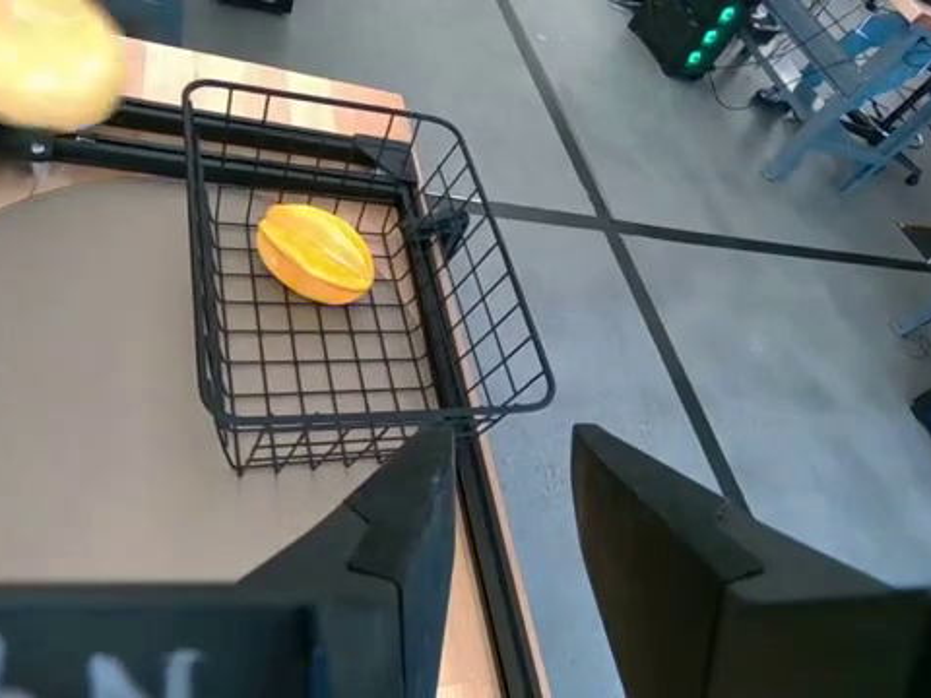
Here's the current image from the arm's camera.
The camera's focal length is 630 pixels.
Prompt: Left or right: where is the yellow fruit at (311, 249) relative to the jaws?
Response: left

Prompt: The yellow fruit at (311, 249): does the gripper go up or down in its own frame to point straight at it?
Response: down

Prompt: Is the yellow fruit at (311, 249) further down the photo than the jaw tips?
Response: no

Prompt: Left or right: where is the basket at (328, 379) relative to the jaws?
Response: left

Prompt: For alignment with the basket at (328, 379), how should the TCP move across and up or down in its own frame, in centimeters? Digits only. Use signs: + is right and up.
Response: -10.8, -14.2

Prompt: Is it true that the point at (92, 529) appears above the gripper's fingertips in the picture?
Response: no

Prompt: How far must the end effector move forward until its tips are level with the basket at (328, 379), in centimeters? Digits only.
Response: 36.4

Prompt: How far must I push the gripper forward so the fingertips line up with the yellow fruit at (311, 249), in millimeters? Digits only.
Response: 407

